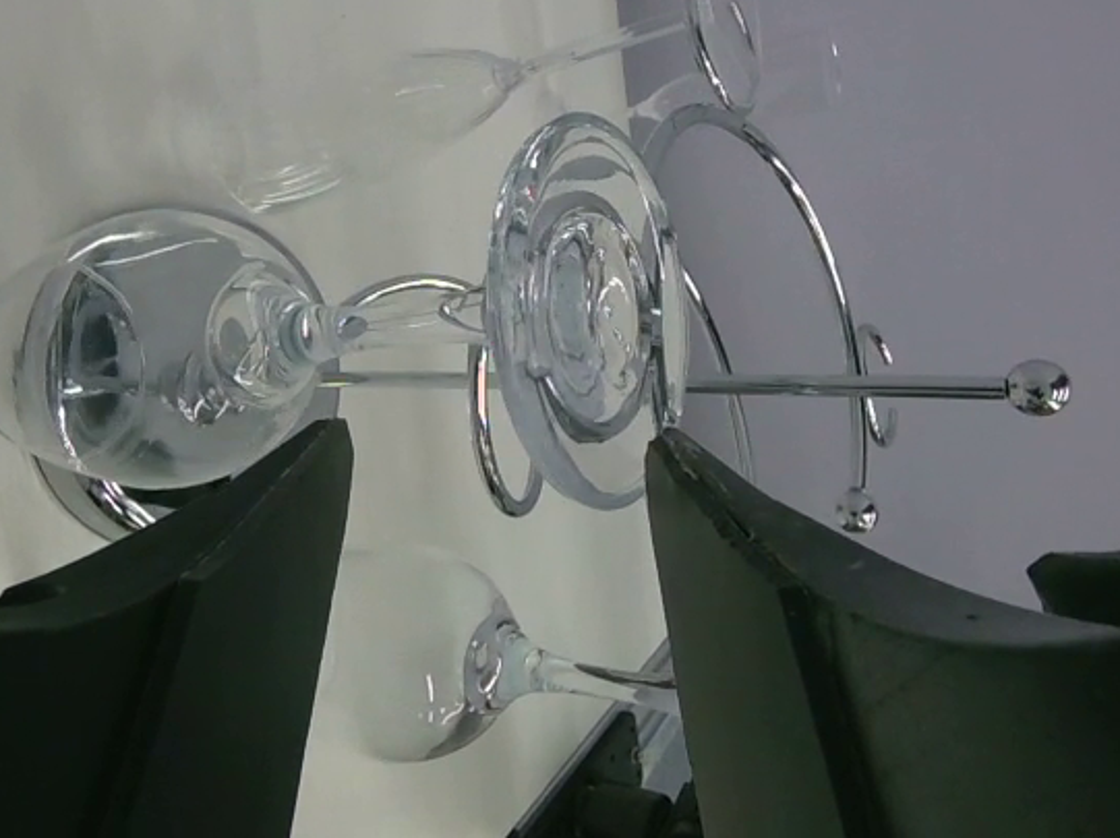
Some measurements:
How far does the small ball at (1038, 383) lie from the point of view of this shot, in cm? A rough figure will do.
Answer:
19
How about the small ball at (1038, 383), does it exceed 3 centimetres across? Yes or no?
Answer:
no
